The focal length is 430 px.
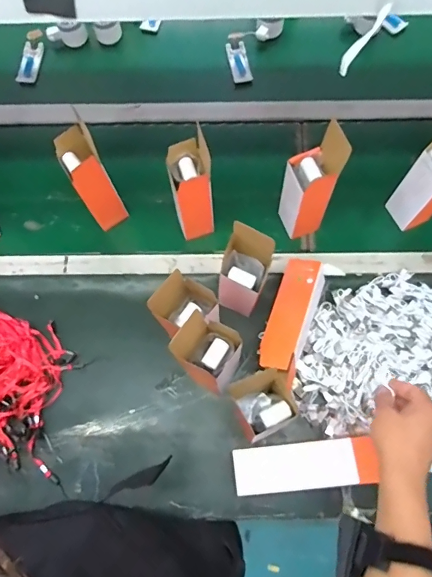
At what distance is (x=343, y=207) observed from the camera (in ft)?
2.736

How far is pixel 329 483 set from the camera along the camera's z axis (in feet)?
2.050

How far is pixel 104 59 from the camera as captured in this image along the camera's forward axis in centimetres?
101.5

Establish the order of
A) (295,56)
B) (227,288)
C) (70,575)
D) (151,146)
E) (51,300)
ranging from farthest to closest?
(295,56), (151,146), (51,300), (227,288), (70,575)

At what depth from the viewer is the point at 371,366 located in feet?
2.299

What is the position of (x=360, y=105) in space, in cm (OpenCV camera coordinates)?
(30.3, -38.3, 90.6)

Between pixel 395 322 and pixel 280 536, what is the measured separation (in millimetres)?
935

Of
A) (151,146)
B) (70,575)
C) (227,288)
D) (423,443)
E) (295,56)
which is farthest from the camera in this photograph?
(295,56)

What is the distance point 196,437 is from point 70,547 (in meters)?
0.349

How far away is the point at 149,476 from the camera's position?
0.563 m

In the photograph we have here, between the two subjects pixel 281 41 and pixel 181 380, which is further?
pixel 281 41

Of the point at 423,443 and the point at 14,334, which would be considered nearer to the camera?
the point at 423,443

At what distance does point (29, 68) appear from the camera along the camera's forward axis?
97.8cm

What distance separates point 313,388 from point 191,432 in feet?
0.704

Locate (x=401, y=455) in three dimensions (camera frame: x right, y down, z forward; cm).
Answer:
(20.8, 18.8, 48.5)

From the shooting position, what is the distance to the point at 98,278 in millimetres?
806

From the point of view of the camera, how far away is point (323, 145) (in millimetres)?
669

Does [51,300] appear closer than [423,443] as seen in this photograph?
No

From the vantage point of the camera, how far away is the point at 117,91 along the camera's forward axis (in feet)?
3.378

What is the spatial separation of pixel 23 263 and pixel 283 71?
734mm

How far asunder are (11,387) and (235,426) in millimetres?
377

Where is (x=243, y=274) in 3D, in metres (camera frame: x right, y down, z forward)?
(0.040, -0.020, 0.628)

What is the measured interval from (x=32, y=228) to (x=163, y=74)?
49.1 centimetres
